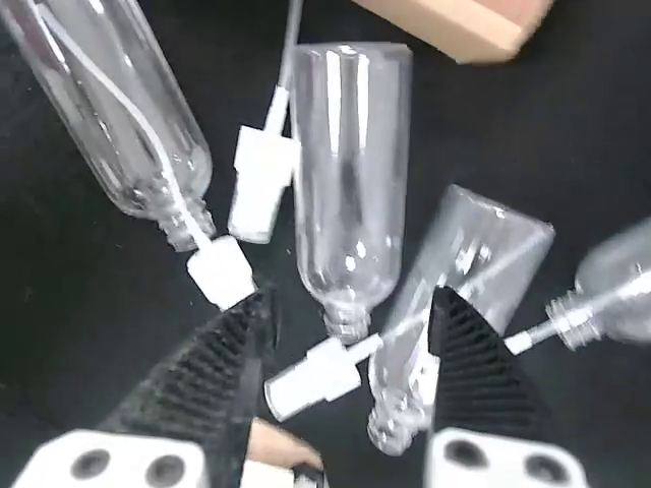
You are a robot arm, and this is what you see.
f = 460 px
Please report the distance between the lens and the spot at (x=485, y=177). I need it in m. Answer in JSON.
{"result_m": 0.20}

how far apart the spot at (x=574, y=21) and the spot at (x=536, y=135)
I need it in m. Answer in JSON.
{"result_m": 0.04}

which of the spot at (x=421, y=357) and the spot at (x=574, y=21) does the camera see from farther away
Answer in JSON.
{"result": "spot at (x=421, y=357)"}

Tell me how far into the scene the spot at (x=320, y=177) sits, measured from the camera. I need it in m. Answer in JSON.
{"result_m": 0.17}

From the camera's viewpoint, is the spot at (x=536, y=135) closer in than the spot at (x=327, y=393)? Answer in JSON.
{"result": true}

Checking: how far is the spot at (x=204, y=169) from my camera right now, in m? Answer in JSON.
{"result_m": 0.19}

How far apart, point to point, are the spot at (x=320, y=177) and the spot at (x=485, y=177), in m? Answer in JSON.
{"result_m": 0.07}

